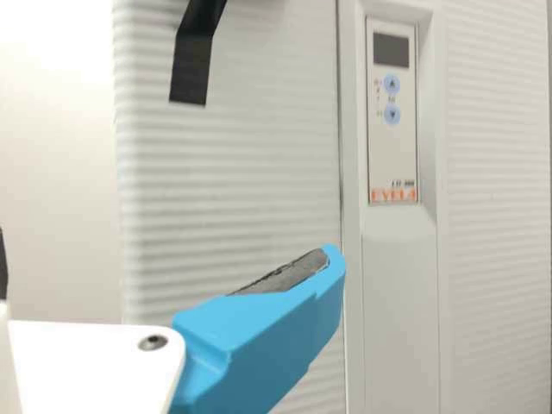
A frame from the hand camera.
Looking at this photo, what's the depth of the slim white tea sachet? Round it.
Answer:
I can't see the slim white tea sachet here.
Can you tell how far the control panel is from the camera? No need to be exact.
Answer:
240 mm, roughly.
